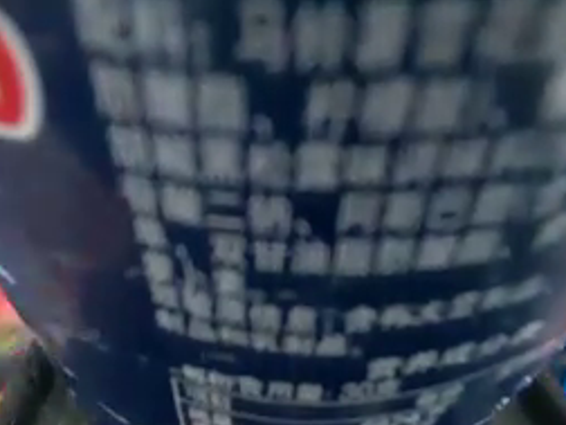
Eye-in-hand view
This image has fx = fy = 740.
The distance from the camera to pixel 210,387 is 5.4 cm.
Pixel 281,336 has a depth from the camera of 4.9 cm.
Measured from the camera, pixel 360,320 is 4.8 cm away.
